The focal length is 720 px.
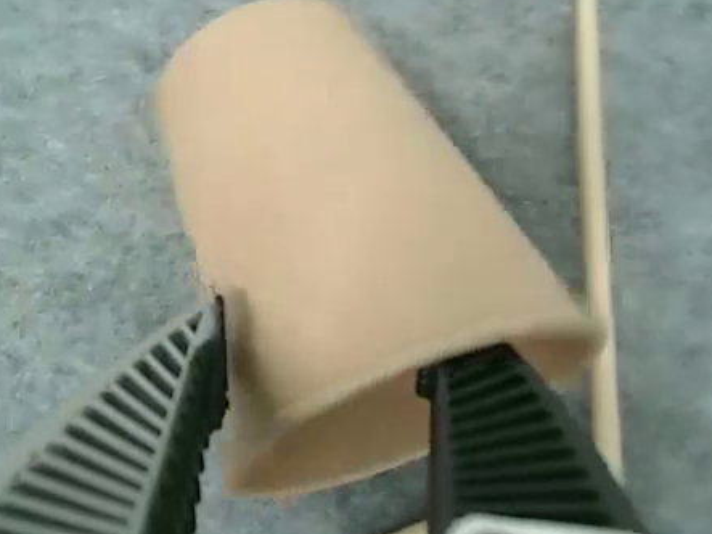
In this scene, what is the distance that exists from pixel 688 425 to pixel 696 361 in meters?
0.016

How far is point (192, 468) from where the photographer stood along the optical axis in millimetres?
105

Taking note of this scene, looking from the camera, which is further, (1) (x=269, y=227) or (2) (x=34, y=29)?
(2) (x=34, y=29)

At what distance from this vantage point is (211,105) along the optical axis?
6.30 inches

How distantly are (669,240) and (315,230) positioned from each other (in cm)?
11.1

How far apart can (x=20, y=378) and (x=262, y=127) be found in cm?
8.6

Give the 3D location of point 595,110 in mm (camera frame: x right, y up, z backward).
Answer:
(66, 44, -207)

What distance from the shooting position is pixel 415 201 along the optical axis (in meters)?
0.131

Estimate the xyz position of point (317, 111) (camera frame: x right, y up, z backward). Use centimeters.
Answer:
(-0.8, 3.2, -14.7)

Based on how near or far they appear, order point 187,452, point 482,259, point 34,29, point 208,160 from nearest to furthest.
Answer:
point 187,452
point 482,259
point 208,160
point 34,29

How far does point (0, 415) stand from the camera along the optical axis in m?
0.169

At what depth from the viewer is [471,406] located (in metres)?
0.104

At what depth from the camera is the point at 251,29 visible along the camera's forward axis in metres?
0.167

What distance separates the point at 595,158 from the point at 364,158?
9.0cm

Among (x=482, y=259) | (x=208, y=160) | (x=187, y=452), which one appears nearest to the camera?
(x=187, y=452)

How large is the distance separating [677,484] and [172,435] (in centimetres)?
13.2

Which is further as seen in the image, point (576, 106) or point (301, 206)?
point (576, 106)

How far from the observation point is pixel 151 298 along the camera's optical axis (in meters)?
0.179

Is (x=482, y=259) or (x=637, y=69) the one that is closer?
(x=482, y=259)

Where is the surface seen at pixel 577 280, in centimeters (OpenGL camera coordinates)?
(6.0, -0.4, -20.4)

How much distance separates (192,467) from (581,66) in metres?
0.163

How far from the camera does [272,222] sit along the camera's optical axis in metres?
0.137

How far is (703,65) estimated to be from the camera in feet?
0.709
